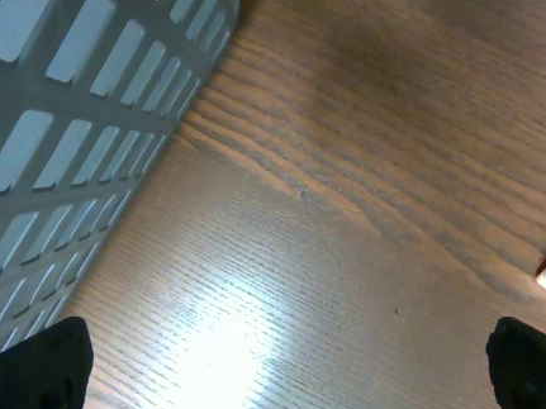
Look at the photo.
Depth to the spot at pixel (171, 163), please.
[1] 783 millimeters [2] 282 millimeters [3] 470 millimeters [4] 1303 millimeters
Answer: [2] 282 millimeters
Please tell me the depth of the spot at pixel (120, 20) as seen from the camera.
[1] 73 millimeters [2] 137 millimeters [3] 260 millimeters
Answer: [2] 137 millimeters
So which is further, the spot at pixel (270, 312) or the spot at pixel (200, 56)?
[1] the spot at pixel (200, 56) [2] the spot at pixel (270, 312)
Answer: [2] the spot at pixel (270, 312)
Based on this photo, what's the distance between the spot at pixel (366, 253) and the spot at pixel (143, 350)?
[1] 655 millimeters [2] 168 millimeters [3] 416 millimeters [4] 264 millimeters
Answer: [2] 168 millimeters
